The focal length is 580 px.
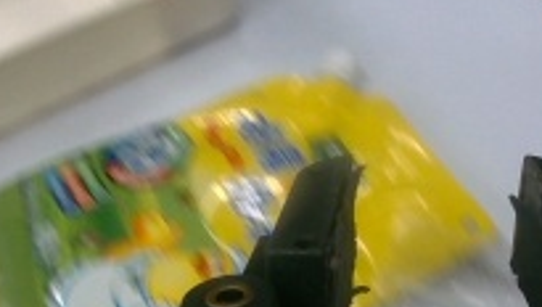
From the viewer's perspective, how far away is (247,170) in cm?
27.4

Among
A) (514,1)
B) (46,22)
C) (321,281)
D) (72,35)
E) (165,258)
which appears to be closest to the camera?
(321,281)

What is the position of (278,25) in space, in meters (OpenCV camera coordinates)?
(0.007, -0.081, 0.372)

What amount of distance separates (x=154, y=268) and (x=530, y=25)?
0.265 metres

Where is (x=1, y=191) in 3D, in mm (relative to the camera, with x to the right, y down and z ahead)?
(-122, 18, 293)

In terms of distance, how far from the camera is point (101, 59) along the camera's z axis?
1.098 feet

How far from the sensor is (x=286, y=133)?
11.53 inches

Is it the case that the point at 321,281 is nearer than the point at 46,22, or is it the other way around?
the point at 321,281

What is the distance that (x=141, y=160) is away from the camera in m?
0.285

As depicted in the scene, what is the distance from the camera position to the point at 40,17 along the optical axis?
0.399m

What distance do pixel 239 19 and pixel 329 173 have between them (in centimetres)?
29.5

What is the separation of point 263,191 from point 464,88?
0.135 metres

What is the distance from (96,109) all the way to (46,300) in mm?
126

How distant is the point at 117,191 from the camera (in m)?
0.274

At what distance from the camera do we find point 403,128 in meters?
0.290

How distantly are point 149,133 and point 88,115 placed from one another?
0.190 feet

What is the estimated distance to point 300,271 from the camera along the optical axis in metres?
0.074

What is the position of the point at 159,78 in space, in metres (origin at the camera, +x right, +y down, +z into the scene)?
(-0.062, -0.043, 0.352)

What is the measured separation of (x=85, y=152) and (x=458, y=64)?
0.207 m

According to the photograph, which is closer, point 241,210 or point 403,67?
point 241,210

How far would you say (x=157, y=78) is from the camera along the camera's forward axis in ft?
1.156

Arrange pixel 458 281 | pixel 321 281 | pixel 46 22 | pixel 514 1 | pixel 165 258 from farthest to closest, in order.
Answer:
pixel 46 22, pixel 514 1, pixel 165 258, pixel 458 281, pixel 321 281

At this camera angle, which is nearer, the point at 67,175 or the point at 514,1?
the point at 67,175
